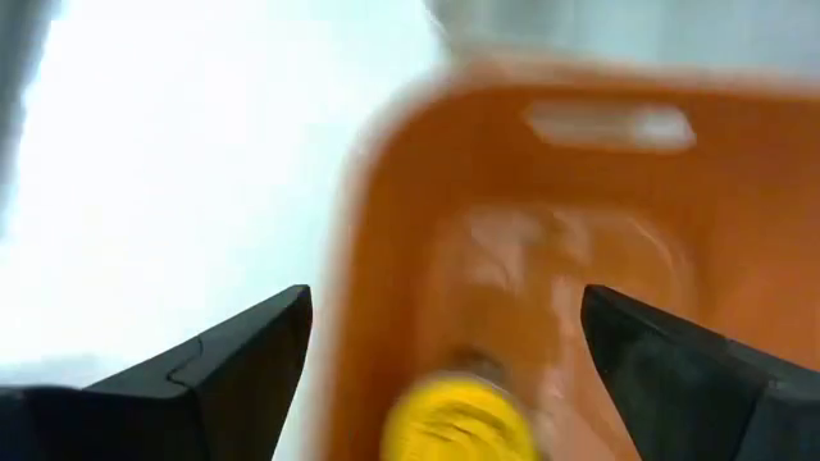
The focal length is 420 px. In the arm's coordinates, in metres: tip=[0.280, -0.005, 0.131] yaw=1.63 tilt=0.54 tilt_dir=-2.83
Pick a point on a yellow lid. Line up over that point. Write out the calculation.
Yellow lid: pixel (456, 421)
Spot straight below the gripper: (465, 307)
Gap right in the image: about 0.000 m
Gap up in the image: about -0.039 m
Image right, in the arm's axes = (cos(yaw), sin(yaw)) = (cos(1.63), sin(1.63)) = (-0.059, 0.998)
Image up, in the arm's axes = (-sin(yaw), cos(yaw)) = (-0.998, -0.059)
Move = gap right * image right + gap up * image up = 0.000 * (-0.059, 0.998) + (-0.039) * (-0.998, -0.059) = (0.039, 0.002) m
Goal = tip + move = (0.280, -0.005) + (0.039, 0.002) = (0.319, -0.003) m
Distance to move = sqrt(0.039^2 + 0.002^2) = 0.039 m
Lined up before moving (within 0.02 m)? 0.039 >= 0.02, so no
